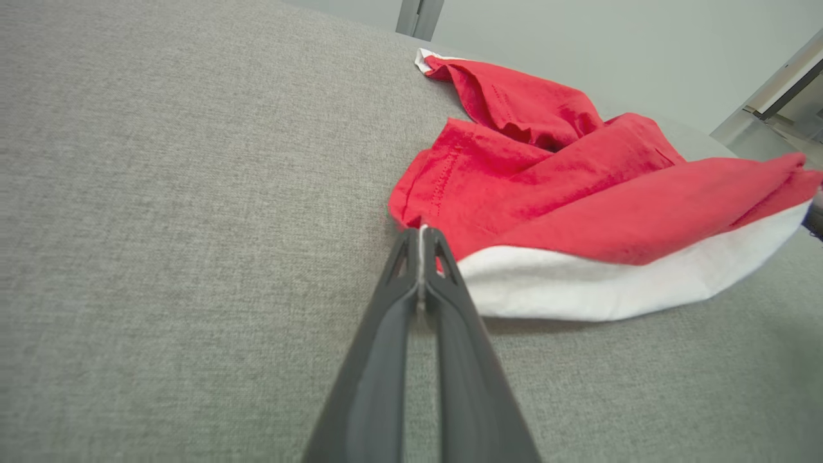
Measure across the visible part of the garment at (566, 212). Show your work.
Physical span ≈ 20.8 cm
Edge pixels: (409, 167), (757, 267)
Apparent span = √((757 − 409)² + (267 − 167)²) = 362 px
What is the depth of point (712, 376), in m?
0.163
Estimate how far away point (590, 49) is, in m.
0.680
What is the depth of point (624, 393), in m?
0.141
